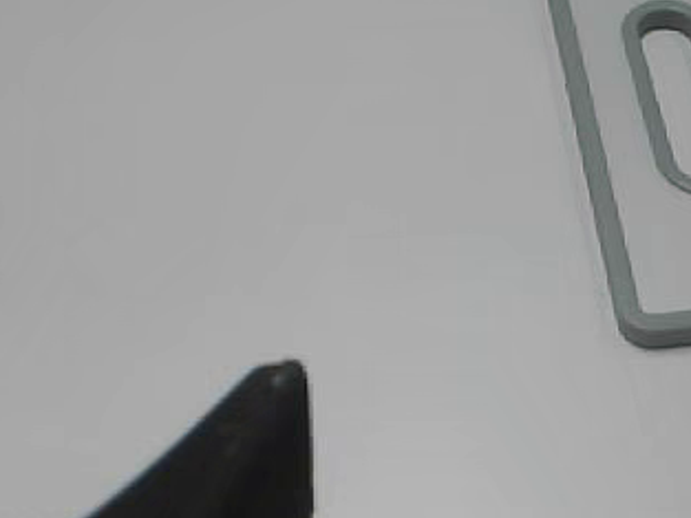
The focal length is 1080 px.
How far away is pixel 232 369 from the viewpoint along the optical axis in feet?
1.308

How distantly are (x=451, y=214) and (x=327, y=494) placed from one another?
118mm

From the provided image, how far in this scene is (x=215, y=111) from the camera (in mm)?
473

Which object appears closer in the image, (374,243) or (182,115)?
(374,243)

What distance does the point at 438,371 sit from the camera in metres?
0.385

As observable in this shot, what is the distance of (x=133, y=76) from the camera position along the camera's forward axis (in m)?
0.491

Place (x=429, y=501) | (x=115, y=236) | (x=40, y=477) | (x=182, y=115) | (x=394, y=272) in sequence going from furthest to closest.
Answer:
1. (x=182, y=115)
2. (x=115, y=236)
3. (x=394, y=272)
4. (x=40, y=477)
5. (x=429, y=501)

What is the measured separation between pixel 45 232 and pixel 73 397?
77 mm

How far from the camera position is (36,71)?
500 mm

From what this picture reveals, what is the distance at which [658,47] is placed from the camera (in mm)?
458

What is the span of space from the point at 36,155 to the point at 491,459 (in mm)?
233

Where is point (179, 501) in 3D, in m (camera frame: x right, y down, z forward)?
(-0.013, 0.019, 0.093)

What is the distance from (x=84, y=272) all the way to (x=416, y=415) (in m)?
0.143

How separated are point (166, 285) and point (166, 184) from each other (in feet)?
0.164

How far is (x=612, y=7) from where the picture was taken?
0.469 m

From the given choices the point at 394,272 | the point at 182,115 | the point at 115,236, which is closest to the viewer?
the point at 394,272

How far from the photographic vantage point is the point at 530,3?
48.6 cm

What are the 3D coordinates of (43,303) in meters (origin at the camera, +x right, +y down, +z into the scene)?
(-0.111, 0.015, 0.427)

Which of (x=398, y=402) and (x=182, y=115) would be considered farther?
(x=182, y=115)

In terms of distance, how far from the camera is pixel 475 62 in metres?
0.469

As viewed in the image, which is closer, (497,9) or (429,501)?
(429,501)

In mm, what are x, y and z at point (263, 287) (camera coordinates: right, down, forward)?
(-30, 10, 416)
